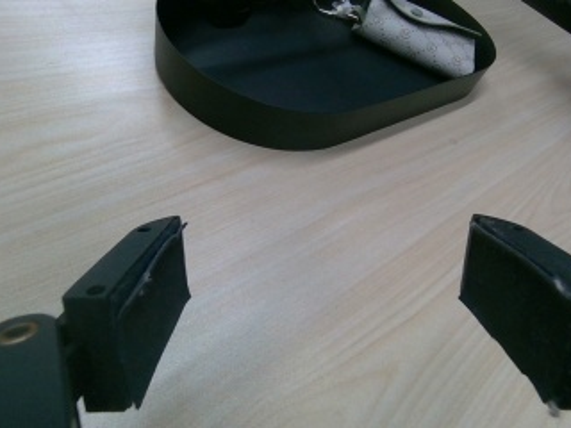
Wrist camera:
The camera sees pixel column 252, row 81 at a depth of 0.253 m.
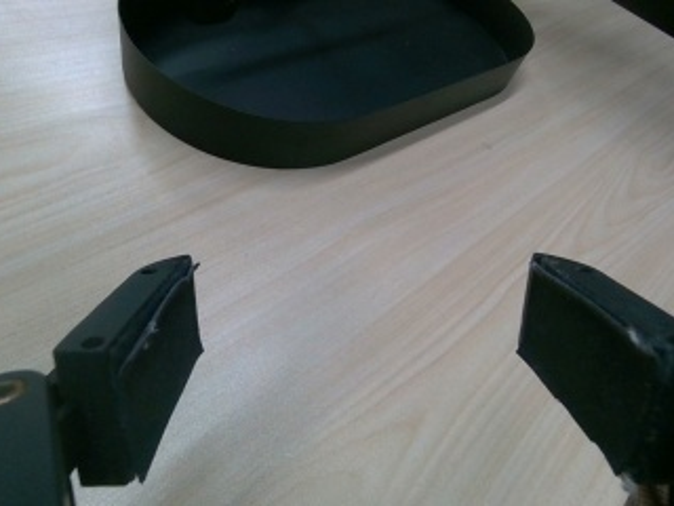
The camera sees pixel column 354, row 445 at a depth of 0.155 m.
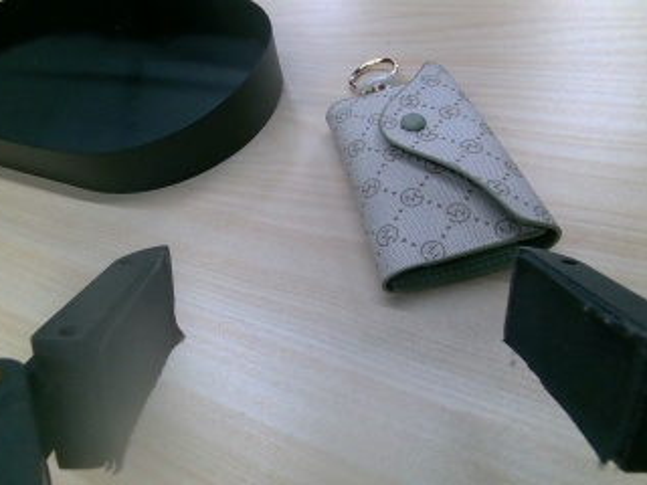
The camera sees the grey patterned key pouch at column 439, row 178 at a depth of 0.173 m.
